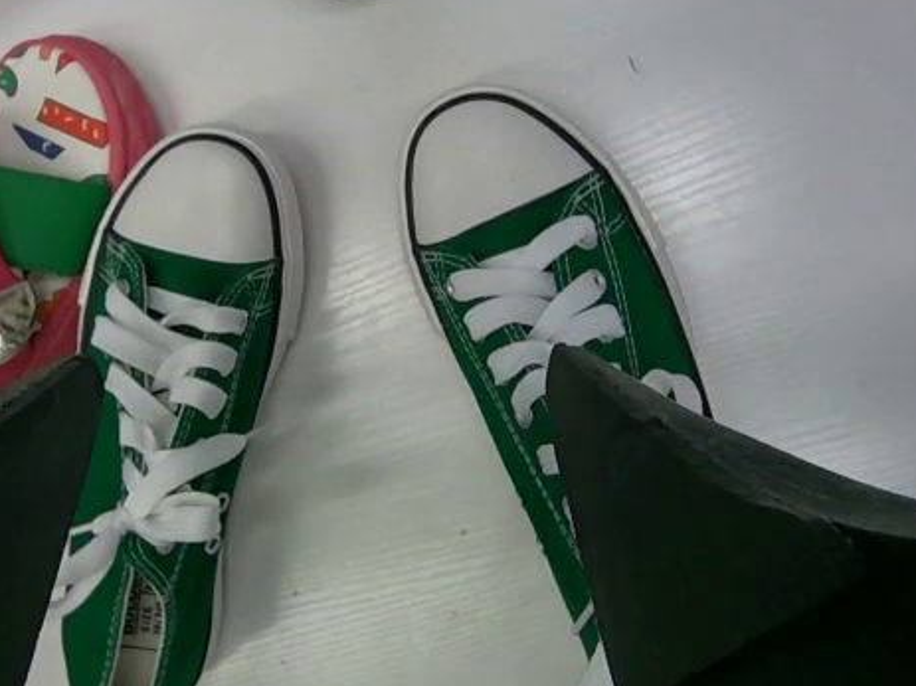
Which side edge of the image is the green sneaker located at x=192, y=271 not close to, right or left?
Right.

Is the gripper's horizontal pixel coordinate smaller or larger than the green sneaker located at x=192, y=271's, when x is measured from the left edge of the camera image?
Larger.

